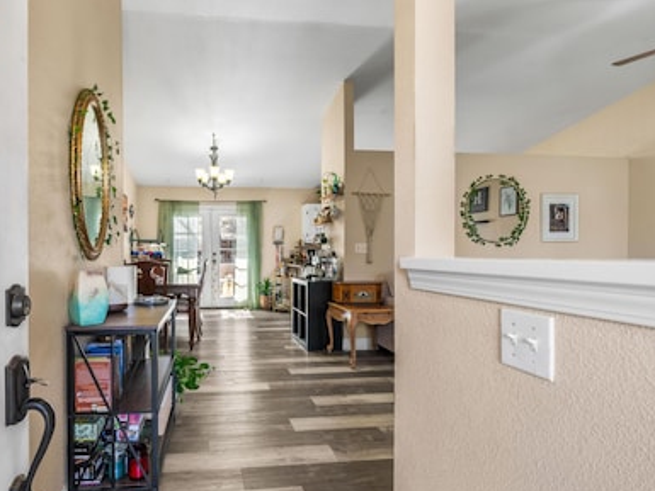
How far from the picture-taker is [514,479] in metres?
0.88

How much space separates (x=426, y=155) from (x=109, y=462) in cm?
178

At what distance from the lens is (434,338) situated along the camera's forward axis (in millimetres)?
1125

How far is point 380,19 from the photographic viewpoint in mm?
3180

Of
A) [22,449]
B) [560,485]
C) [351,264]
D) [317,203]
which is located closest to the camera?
[22,449]

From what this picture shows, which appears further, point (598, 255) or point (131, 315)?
point (598, 255)

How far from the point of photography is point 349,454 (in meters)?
2.10

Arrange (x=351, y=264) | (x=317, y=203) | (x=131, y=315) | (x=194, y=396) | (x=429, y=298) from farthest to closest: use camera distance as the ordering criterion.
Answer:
(x=317, y=203), (x=351, y=264), (x=194, y=396), (x=131, y=315), (x=429, y=298)

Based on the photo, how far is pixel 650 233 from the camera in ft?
15.7

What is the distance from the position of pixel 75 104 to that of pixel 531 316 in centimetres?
183

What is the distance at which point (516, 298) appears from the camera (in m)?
0.86

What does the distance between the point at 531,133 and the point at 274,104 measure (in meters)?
3.43

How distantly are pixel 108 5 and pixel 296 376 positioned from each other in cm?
302

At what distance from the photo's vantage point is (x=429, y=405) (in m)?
1.15

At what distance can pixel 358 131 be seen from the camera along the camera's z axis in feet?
18.1

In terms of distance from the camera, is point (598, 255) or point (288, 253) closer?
point (598, 255)

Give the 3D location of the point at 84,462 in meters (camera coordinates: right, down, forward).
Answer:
(-1.05, 0.94, 1.47)

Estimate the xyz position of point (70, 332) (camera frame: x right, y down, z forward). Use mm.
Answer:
(-1071, 362, 1414)

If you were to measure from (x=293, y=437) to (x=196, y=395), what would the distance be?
95 cm

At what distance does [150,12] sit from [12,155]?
2.85m

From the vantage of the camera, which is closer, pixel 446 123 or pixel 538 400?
pixel 538 400

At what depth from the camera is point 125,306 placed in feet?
6.06

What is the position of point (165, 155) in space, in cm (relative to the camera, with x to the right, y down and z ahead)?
(-254, -140, 559)
